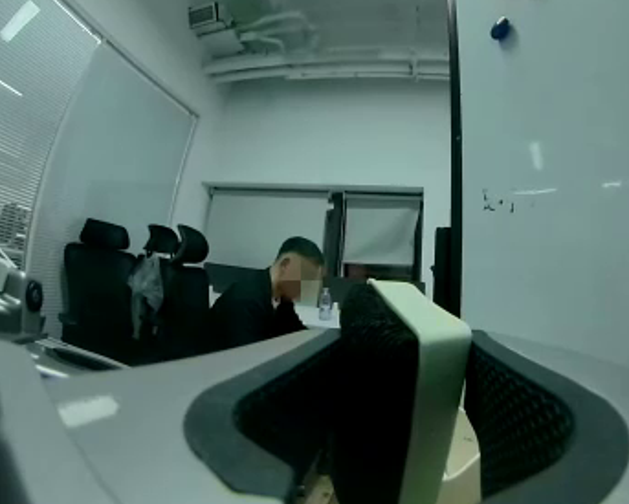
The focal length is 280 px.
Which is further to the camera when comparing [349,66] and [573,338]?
[349,66]

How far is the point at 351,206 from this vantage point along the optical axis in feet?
8.18

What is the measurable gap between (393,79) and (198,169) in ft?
6.82

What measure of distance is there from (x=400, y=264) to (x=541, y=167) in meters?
2.24

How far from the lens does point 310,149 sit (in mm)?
2469

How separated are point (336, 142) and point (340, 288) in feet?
4.21

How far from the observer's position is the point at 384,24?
203.4cm

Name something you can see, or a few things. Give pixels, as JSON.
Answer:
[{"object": "eraser", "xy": [404, 424]}]

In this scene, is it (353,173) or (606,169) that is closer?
(606,169)

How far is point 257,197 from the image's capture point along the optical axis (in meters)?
2.72

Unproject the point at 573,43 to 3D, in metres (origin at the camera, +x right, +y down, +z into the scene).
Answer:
(0.207, -0.176, 0.124)

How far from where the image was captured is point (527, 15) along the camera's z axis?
0.552 ft

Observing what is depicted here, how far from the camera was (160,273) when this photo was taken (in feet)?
6.02

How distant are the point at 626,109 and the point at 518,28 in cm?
17.7

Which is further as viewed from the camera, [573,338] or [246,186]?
[246,186]

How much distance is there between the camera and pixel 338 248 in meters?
2.49

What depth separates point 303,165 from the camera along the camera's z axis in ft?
8.14

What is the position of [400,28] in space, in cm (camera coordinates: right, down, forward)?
(67.2, -207.8, 199.5)
